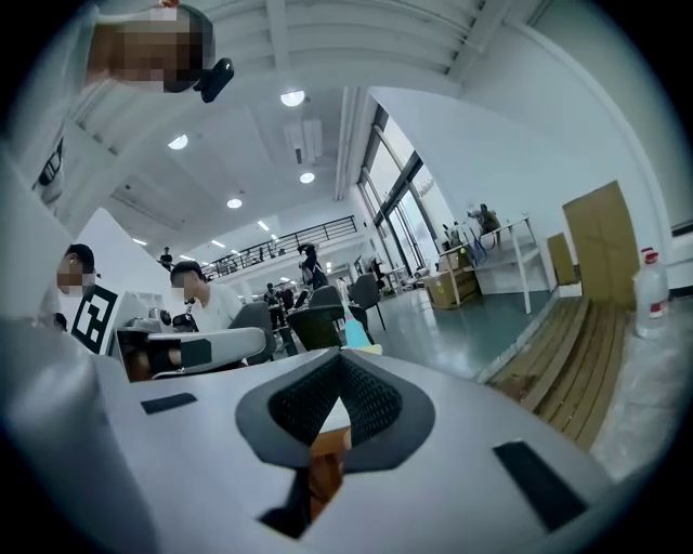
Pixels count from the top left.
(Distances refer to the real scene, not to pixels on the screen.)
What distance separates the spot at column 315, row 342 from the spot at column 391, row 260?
4.94 m

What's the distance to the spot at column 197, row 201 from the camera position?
4.57 m

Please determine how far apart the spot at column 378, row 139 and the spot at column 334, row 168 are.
2.45 m

